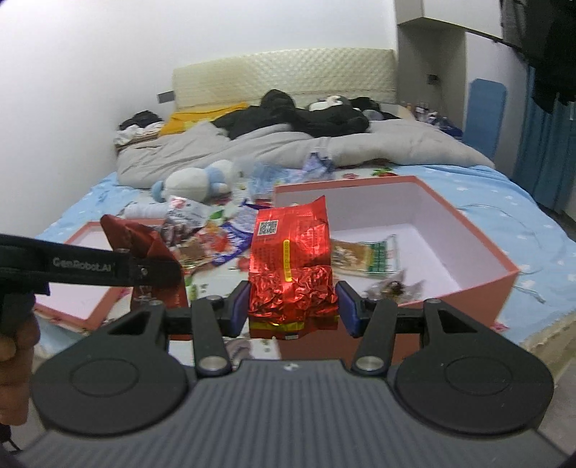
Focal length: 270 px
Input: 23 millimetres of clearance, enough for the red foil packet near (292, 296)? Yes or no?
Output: No
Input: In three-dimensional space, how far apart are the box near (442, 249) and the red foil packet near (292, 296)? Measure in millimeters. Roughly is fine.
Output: 408 millimetres
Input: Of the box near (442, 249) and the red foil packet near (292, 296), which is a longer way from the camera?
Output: The box
